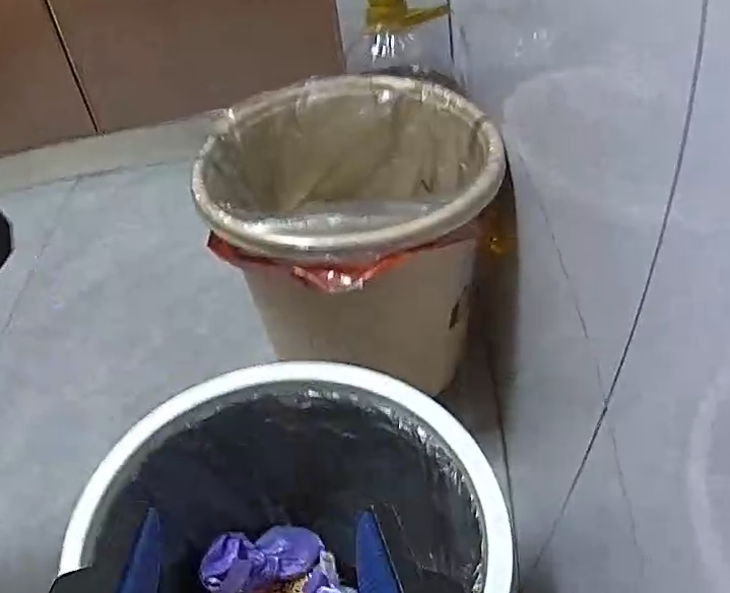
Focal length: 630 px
Find the distance between the spot at pixel (308, 137) and the camera. Give it in centimetres. Tell me briefly.
Roughly 64.3 centimetres from the viewpoint.
I'd like the distance from the camera to the spot at pixel (409, 224). Give it in centimetres. Tell me briefly.
Estimated at 44.6 centimetres.
Where along the depth axis is the spot at pixel (291, 106), counting from the camera? Give it in centimetres. Tell me briefly.
Around 62.0 centimetres.
Is the spot at pixel (498, 413) at less than 120 centimetres from the camera? True or false?
true
From the camera's viewpoint, is the spot at pixel (366, 412) closer in than the spot at pixel (44, 114)? True or false?
true
How far does the camera sit from the spot at pixel (92, 274)? Give it in centimetres. Tell me briefly.
Close to 88.0 centimetres.
Please give distance of the spot at pixel (44, 114) from the spot at pixel (308, 137). Give it in centimetres. Tell me briefly.
Somewhere around 63.4 centimetres.
How far do you reckon the spot at pixel (498, 413) is from the spot at pixel (366, 412)? Give it in centimetres. Tell me briefly.
Somewhere around 32.1 centimetres.
